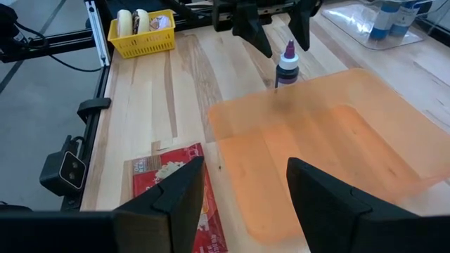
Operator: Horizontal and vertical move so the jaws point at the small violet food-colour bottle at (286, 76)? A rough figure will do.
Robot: 8 centimeters to the right, 1 centimeter up
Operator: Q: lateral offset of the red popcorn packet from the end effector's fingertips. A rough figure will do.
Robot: 11 centimeters to the left
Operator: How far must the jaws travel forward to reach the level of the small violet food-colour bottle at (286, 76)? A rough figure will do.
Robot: 26 centimeters
